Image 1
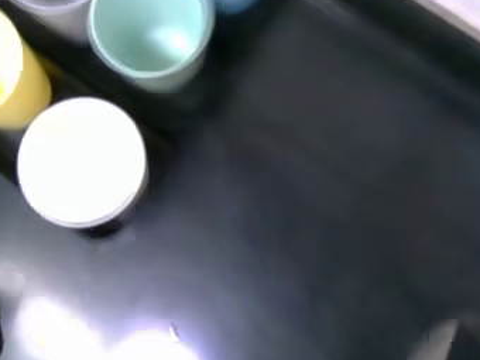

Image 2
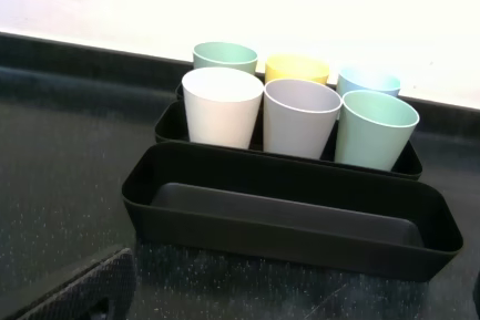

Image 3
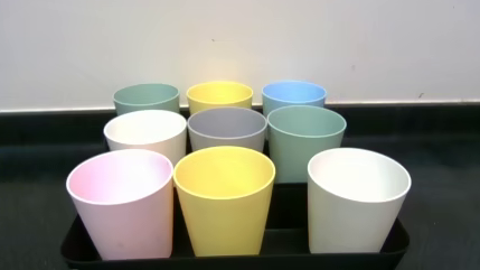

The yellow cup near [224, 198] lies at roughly ten inches from the camera.
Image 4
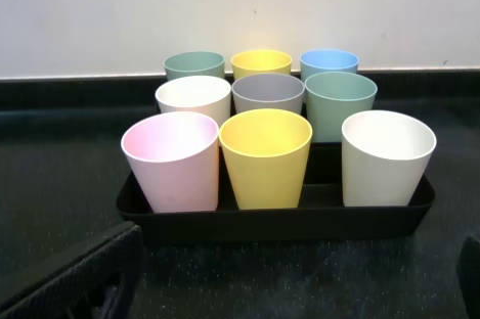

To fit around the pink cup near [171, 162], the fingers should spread three inches.
